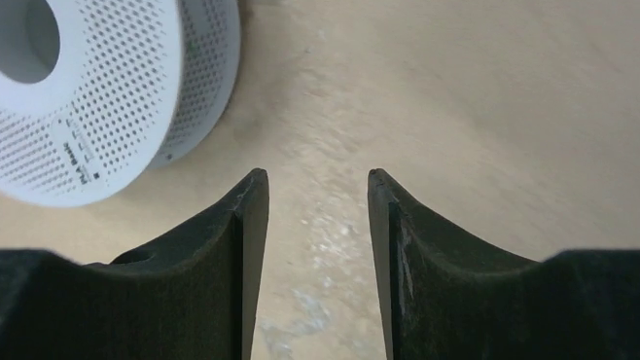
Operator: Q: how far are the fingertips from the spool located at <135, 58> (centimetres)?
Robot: 12.7 cm
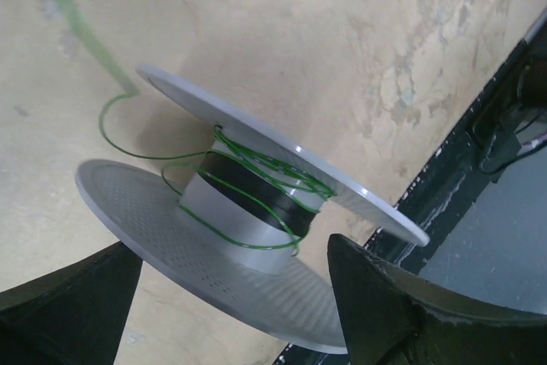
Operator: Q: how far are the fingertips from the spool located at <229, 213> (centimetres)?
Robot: 2.5 cm
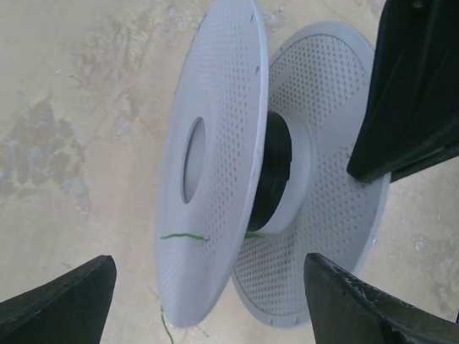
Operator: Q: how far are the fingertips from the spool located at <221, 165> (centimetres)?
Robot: 4.8 cm
